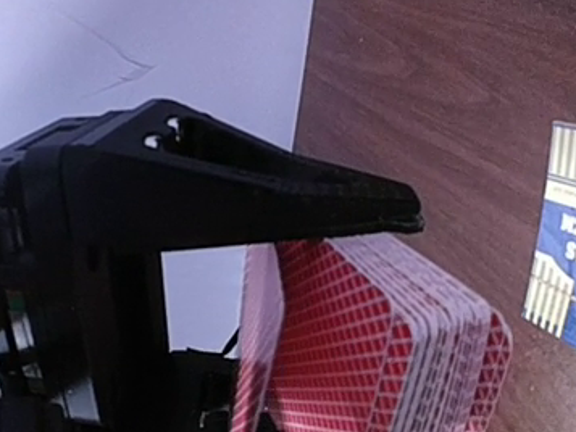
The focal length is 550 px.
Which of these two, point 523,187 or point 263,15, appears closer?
point 523,187

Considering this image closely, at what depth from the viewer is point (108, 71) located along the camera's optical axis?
1.676 feet

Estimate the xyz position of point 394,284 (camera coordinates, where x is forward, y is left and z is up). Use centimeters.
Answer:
(10.1, -2.0, -1.3)

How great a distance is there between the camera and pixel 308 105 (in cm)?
50.8

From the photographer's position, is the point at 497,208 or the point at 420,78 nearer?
the point at 497,208

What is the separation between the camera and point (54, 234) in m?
0.105

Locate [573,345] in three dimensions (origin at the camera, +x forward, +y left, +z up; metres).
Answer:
(0.211, -0.124, -0.054)

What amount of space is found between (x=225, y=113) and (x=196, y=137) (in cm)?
43.1

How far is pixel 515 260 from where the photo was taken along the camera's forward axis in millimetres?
273

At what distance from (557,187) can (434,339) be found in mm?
167

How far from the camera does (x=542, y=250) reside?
23.0 centimetres

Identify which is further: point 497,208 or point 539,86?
point 497,208

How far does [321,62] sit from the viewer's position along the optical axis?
0.480 m

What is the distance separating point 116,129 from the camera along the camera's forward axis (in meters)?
0.115

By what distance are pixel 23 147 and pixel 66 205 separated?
0.024 meters

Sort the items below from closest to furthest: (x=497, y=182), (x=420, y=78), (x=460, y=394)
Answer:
(x=460, y=394) < (x=497, y=182) < (x=420, y=78)

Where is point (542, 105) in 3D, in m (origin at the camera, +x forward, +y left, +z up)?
(0.249, -0.127, 0.054)

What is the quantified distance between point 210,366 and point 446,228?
0.196m

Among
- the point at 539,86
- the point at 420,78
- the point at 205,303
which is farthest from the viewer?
the point at 205,303

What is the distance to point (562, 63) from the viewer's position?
0.235m

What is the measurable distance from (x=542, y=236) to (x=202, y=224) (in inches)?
7.02

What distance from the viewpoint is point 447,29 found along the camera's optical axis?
12.41 inches

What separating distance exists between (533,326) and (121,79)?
1.426ft
